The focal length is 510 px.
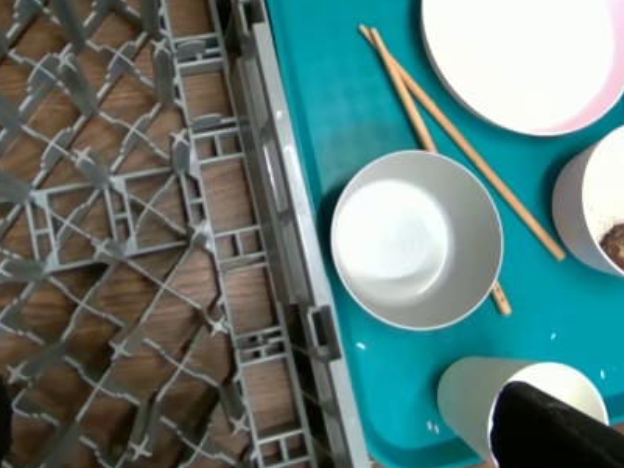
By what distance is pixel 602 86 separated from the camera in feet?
1.42

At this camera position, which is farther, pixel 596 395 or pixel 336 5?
pixel 336 5

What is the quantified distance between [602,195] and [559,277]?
0.238ft

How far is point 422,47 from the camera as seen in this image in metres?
0.41

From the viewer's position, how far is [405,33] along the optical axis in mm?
406

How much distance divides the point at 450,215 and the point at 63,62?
28.4 centimetres

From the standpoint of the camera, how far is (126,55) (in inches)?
13.21

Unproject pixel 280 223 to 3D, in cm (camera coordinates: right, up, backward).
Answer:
(-2.0, 0.7, -30.6)

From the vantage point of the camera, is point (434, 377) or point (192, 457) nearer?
point (192, 457)

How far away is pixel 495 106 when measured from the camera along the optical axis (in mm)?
411

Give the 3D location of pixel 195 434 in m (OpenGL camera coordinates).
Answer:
(-0.078, -0.134, -0.332)

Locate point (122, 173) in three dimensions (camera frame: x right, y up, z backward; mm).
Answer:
(-131, 42, -335)

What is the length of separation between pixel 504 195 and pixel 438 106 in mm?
86

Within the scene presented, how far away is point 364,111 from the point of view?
392mm

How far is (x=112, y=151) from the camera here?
337 millimetres

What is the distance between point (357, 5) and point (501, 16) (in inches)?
4.75

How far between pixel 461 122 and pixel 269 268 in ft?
0.63

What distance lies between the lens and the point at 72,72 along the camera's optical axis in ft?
0.96

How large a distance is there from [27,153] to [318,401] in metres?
0.25

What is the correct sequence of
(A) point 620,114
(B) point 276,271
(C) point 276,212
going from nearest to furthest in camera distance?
(C) point 276,212 → (B) point 276,271 → (A) point 620,114

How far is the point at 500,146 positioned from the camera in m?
0.42

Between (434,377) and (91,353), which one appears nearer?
(91,353)

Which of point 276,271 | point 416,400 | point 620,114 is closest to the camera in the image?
point 276,271
